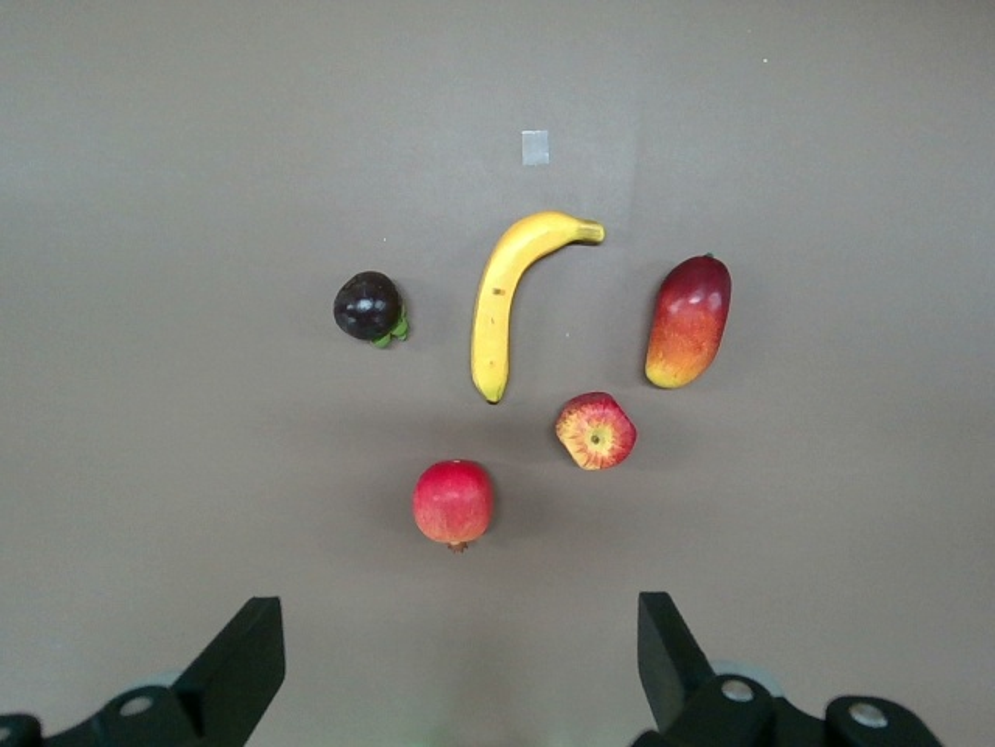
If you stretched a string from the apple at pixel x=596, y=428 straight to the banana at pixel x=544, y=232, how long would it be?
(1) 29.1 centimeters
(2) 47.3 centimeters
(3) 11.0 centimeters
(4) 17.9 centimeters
4
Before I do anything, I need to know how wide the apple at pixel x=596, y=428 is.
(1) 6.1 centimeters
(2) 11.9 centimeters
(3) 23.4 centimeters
1
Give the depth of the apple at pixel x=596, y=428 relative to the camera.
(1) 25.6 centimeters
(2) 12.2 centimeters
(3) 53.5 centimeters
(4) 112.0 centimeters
3
